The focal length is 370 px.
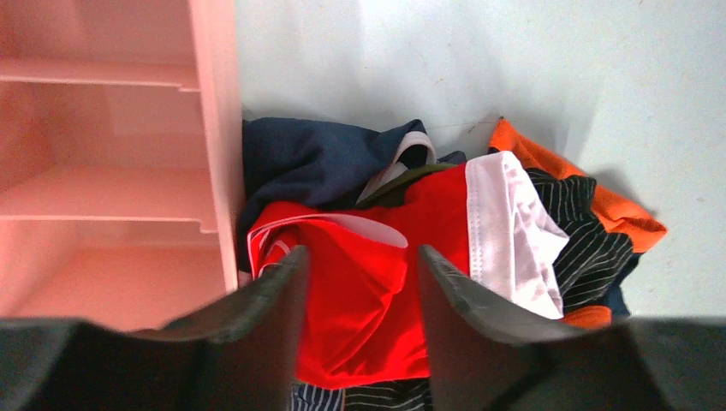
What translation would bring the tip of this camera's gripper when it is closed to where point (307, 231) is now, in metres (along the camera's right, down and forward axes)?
(-0.026, -0.007, 0.026)

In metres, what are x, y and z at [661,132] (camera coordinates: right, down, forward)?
(0.201, -0.050, 0.248)

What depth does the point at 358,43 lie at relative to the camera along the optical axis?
0.20m

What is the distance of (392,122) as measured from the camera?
227 mm

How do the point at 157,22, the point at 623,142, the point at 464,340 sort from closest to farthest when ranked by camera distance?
the point at 464,340 → the point at 157,22 → the point at 623,142

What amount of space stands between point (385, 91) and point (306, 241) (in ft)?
0.34

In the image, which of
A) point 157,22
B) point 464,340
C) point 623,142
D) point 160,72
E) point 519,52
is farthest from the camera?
point 623,142

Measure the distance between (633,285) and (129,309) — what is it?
1.219ft

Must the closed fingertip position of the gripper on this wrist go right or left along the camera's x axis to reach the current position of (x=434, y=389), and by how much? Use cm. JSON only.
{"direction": "right", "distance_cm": 2.2}

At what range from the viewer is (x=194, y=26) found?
0.12 metres

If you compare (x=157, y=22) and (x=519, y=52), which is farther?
(x=519, y=52)

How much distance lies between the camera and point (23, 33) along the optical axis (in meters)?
0.19

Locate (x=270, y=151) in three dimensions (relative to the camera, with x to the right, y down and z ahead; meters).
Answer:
(-0.053, -0.030, 0.203)

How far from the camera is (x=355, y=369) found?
0.591ft

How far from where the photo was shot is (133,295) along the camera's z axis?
0.21 metres

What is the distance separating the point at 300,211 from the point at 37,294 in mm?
158

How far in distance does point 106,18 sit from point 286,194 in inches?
5.08

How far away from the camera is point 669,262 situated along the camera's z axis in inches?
11.80

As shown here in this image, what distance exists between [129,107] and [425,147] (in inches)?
6.68

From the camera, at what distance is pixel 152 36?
0.19 metres

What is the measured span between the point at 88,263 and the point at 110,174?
60mm

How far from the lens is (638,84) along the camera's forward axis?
0.23 metres

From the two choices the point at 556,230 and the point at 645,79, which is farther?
the point at 645,79

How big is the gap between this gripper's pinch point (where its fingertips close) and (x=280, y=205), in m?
0.06

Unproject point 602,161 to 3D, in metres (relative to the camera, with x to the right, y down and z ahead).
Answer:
(0.164, -0.031, 0.253)

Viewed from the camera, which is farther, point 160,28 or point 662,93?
point 662,93

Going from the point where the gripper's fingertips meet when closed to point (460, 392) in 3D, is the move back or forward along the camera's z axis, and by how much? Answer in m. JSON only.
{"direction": "back", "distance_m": 0.070}
